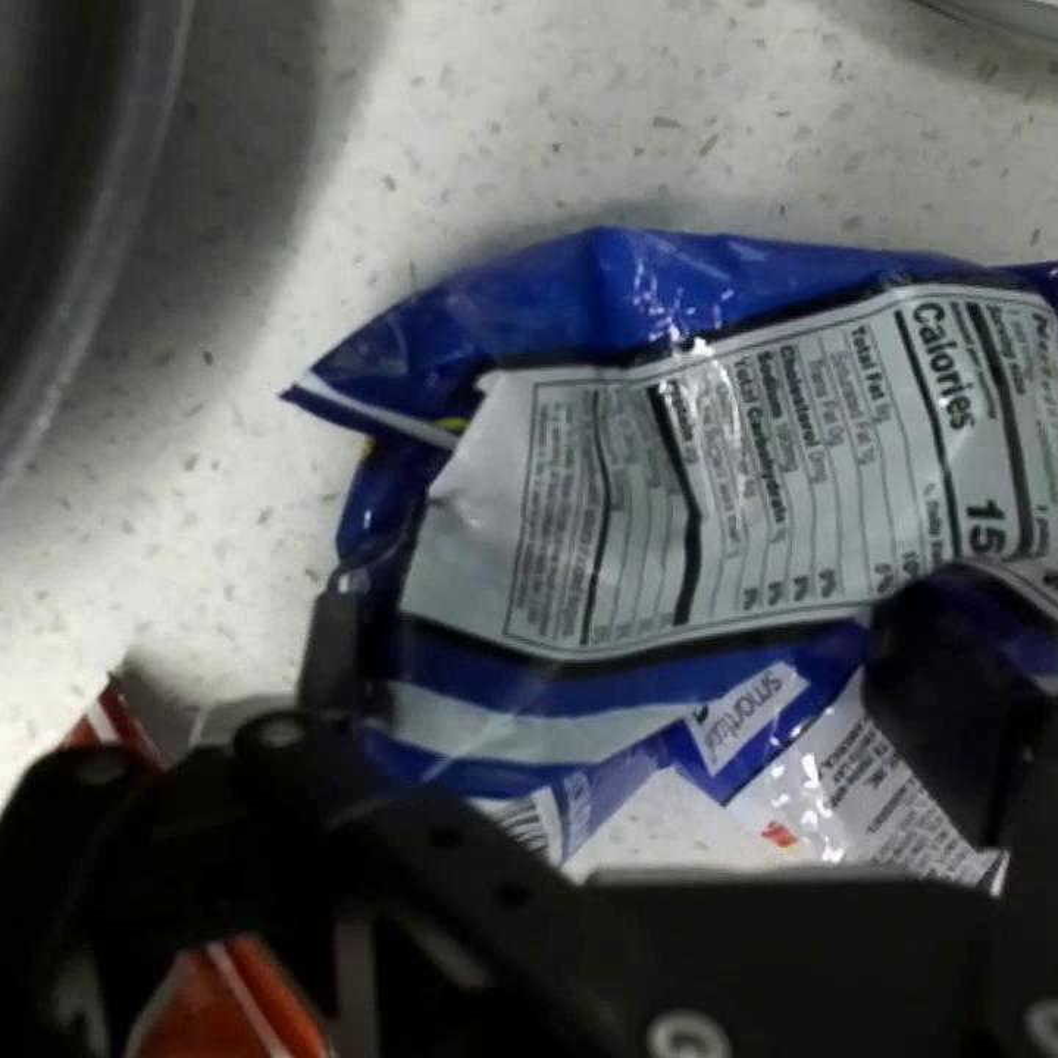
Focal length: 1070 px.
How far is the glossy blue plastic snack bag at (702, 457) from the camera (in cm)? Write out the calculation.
Physical size ≈ 7.9 cm
Endpoints: (684, 775), (716, 235)
Size in the image = √((716 - 684)² + (775 - 235)²) = 541 px
Distance = focal length · physical size / size in the image = 1070 · 7.9 / 541 = 15.6 cm
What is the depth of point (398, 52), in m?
0.17
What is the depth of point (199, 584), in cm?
18.7
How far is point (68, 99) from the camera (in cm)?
14.1
